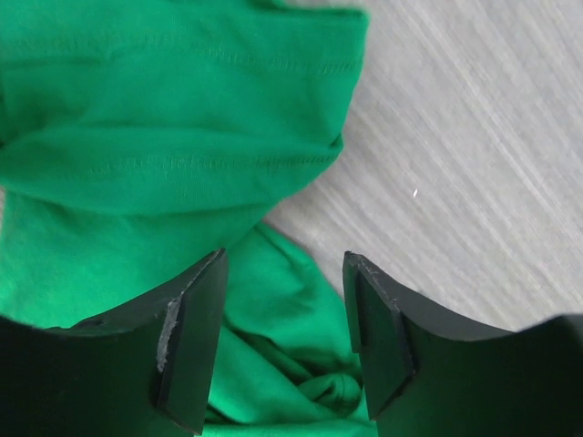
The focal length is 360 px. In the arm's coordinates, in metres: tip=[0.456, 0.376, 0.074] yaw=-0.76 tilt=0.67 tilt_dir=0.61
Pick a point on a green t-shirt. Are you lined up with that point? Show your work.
Green t-shirt: pixel (165, 137)
Where the gripper would land, going straight down: (274, 233)
Offset right in the picture ≈ -0.045 m
Offset up in the picture ≈ 0.050 m
Picture right, in the arm's axes = (cos(yaw), sin(yaw)) = (cos(-0.76), sin(-0.76)) = (0.725, -0.689)
Picture up, in the arm's axes = (-sin(yaw), cos(yaw)) = (0.689, 0.725)
Move = offset right * picture right + offset up * picture up = -0.045 * (0.725, -0.689) + 0.050 * (0.689, 0.725) = (0.002, 0.067) m
New position = tip + move = (0.456, 0.376) + (0.002, 0.067) = (0.458, 0.443) m
Distance to move = sqrt(0.002^2 + 0.067^2) = 0.067 m
Lined up (within 0.02 m)? 0.067 >= 0.02, so no
